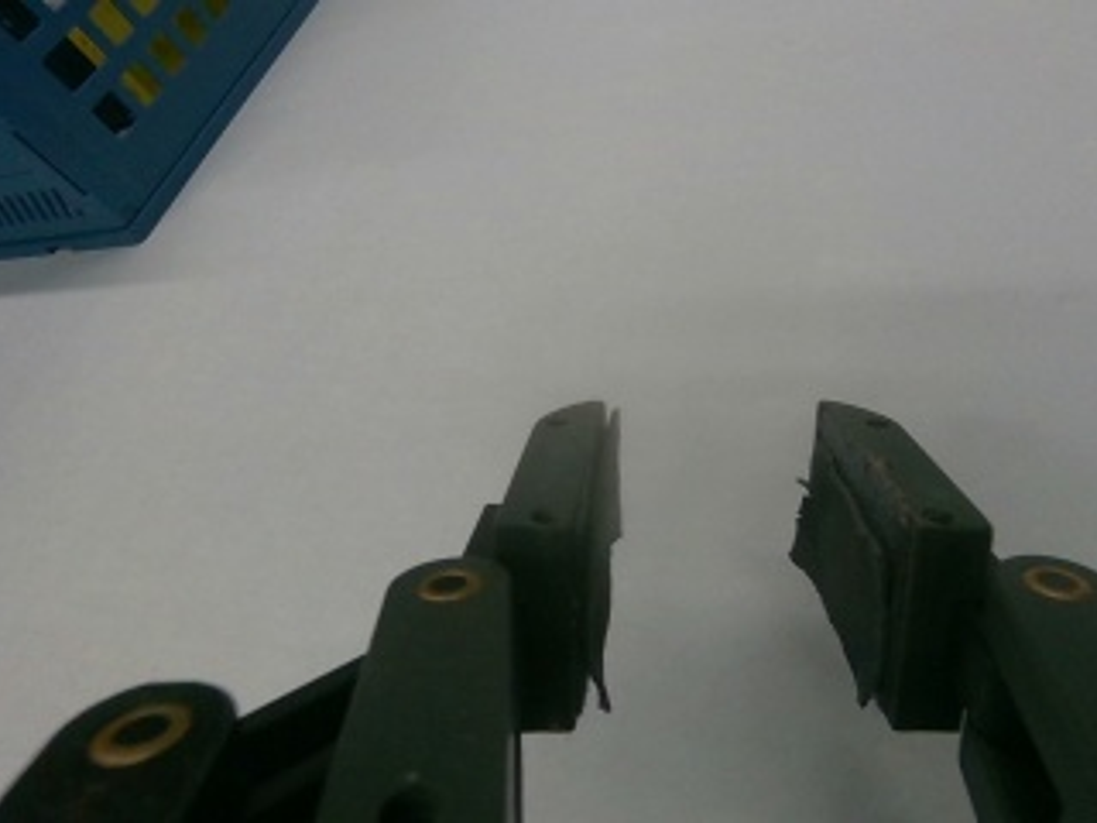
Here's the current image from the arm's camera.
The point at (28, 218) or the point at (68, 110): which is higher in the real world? point at (68, 110)
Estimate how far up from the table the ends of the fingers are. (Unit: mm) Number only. 28
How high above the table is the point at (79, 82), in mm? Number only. 43
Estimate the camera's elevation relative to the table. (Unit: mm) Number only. 123
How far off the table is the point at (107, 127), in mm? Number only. 27
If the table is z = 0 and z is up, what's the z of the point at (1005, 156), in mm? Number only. 0
